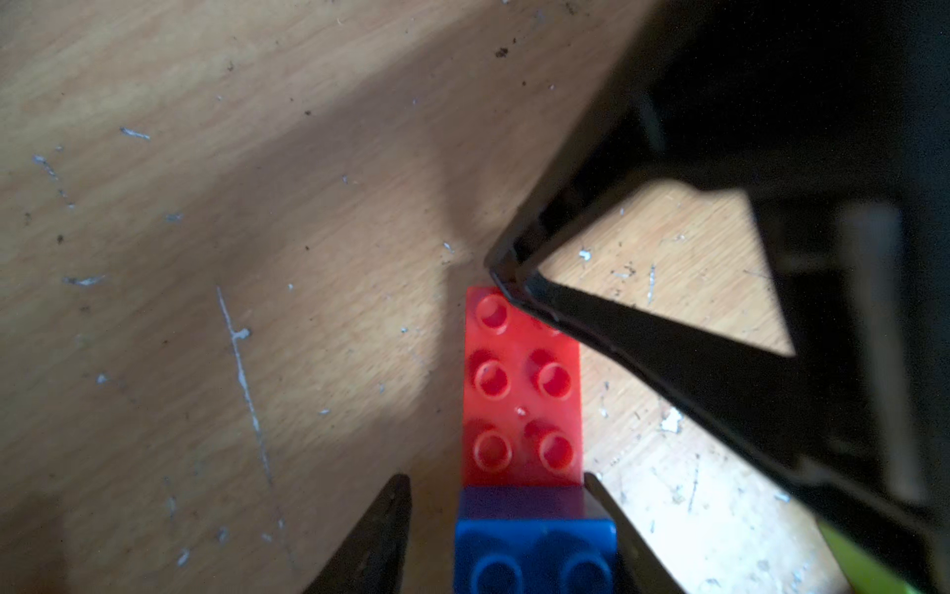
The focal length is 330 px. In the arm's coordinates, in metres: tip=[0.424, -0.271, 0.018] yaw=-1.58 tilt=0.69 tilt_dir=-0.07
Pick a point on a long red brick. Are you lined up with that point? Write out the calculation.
Long red brick: at (521, 391)
Where the gripper would land if lowered vertically: (486, 488)
Offset right in the image ≈ 0.010 m
Offset up in the image ≈ 0.026 m
Image right, in the arm's axes = (cos(yaw), sin(yaw)) = (cos(-1.58), sin(-1.58)) = (-0.009, -1.000)
Image up, in the arm's axes = (-sin(yaw), cos(yaw)) = (1.000, -0.009)
Move = offset right · image right + offset up · image up = 0.010 · (-0.009, -1.000) + 0.026 · (1.000, -0.009) = (0.026, -0.010) m
Target = tip + move = (0.424, -0.271) + (0.026, -0.010) = (0.450, -0.281) m
Distance to move = √(0.026² + (-0.010)²) = 0.028 m
Lined up (within 0.02 m)? 0.028 ≥ 0.02, so no
